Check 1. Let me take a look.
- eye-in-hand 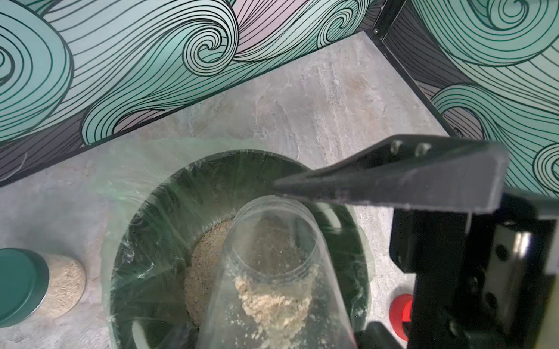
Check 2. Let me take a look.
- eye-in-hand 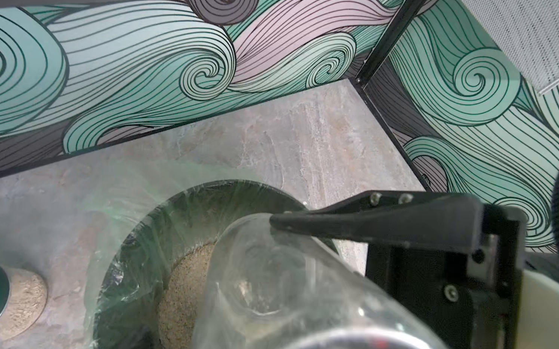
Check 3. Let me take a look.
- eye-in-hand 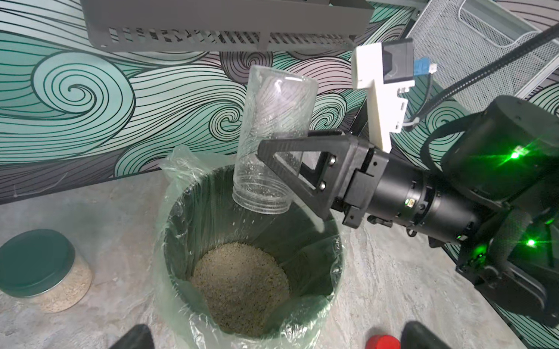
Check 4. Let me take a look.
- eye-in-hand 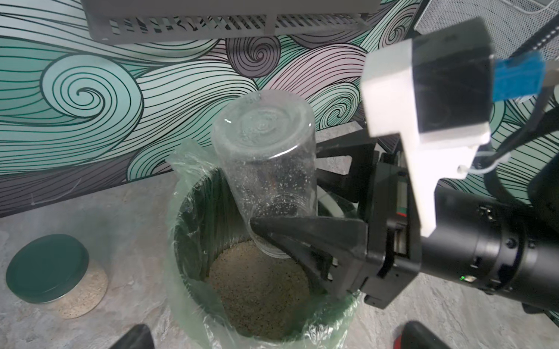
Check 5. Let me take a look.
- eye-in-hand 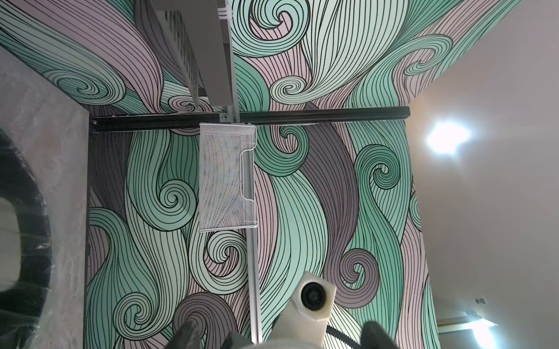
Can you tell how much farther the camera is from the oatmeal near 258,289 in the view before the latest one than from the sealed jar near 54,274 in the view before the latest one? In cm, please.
9.5 cm
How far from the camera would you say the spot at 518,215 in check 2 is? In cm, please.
10.2 cm
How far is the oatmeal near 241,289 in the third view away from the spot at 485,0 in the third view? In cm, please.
68.4 cm
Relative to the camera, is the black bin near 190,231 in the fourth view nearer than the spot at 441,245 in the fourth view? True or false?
False
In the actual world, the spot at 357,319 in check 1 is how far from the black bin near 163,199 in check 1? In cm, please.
18.2 cm
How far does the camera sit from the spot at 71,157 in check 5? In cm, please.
57.2 cm
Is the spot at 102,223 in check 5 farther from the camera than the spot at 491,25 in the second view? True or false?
True
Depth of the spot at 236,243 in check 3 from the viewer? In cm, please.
46.9 cm
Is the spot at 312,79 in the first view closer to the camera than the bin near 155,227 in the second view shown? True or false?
False
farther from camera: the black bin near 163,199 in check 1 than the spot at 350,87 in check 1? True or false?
False
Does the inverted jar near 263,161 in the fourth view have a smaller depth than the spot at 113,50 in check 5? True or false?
True
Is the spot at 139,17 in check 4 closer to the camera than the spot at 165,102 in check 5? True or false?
True
